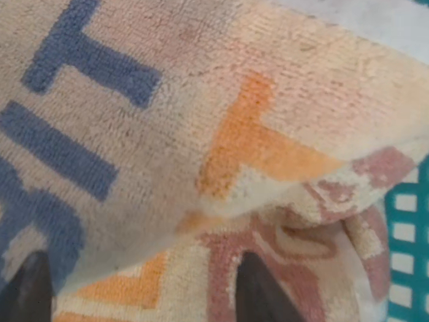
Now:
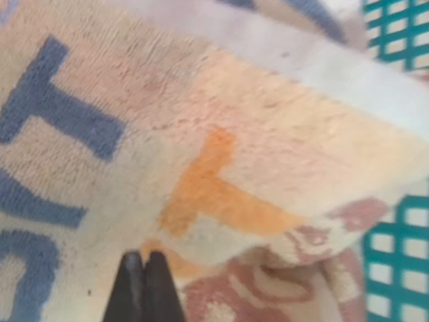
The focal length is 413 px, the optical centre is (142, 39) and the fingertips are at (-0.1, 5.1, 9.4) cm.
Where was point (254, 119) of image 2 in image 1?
[291, 63]
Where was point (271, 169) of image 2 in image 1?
[312, 112]
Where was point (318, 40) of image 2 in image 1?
out of view
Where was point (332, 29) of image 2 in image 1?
out of view
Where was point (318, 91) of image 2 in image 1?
[356, 34]
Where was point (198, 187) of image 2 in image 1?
[238, 134]
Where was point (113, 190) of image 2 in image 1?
[150, 138]
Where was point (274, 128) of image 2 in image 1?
[312, 71]
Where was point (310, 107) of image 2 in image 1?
[348, 49]
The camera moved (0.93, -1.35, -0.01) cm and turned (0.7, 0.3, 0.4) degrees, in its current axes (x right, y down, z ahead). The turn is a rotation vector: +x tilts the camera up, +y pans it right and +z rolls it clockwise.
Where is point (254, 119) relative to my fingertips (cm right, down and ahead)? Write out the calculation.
In image 1: (291, 63)
Lens distortion: small, but non-square pixels can throw off triangulation
Depth ≈ 11.3 cm
Right of the camera ≈ 3.1 cm
Down from the camera ≈ 2.0 cm
From the fingertips = (right, down, depth) − fingertips = (3.1, 2.0, 11.3) − (-0.1, 5.1, 9.4) = (3.2, -3.1, 1.9) cm
Between the fingers? no
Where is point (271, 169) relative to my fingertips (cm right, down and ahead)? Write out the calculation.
In image 1: (312, 112)
Lens distortion: small
With the camera's turn undone = (312, 112) rotated by (-0.7, -0.3, -0.4) degrees = (310, 116)
Shift in y = 116 − 169 = -53 px
Pixels from centre = 116 − 39 = 77 px
Depth = (focal length × move down − pixels from centre × move ahead) / shift = (413 × (-1.35) − 77 × (-0.01)) / (-53) = (-557.55 − (-0.77)) / (-53) = -556.78 / (-53) = 10.5 cm
Right of the camera ≈ 3.3 cm
Down from the camera ≈ 3.1 cm
From the fingertips = (right, down, depth) − fingertips = (3.3, 3.1, 10.5) − (-0.1, 5.1, 9.4) = (3.4, -2.0, 1.1) cm
Between the fingers? no
